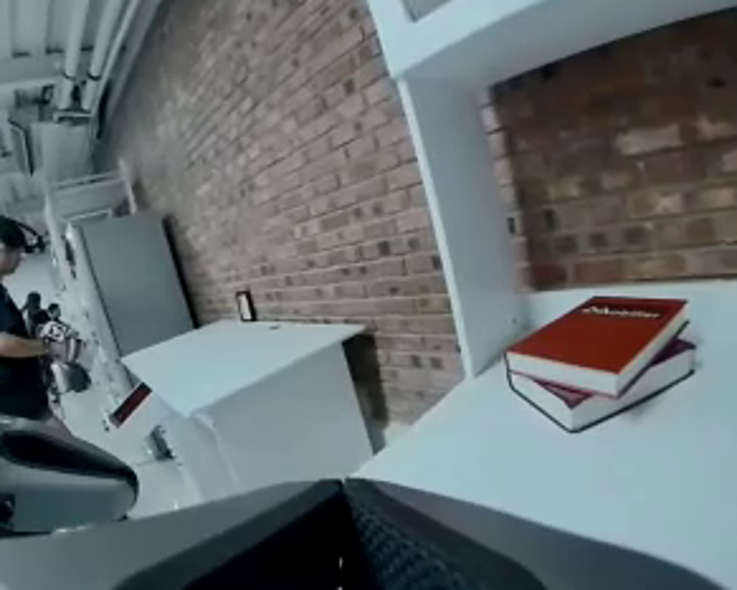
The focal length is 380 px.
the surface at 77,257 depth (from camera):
71 inches.
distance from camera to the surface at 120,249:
76 inches.
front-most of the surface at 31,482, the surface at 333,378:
The surface at 31,482.
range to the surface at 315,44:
40 inches.
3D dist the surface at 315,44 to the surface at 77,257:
70 inches.
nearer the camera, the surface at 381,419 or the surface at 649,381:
The surface at 649,381.
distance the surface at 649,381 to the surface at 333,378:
34 inches.
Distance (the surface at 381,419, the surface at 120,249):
69 inches.
